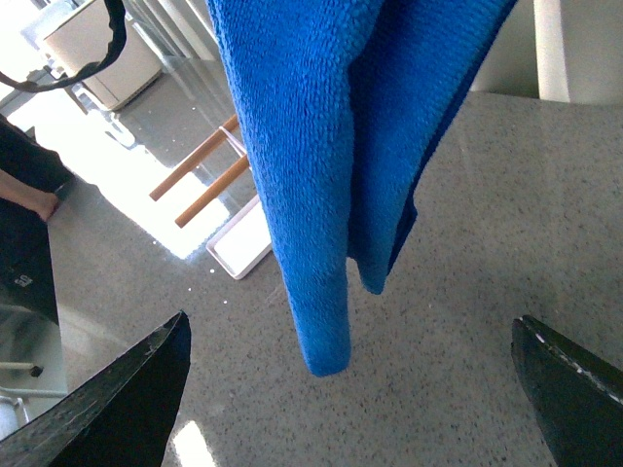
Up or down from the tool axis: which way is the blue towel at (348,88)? up
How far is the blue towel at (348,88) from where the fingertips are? 6.0 cm
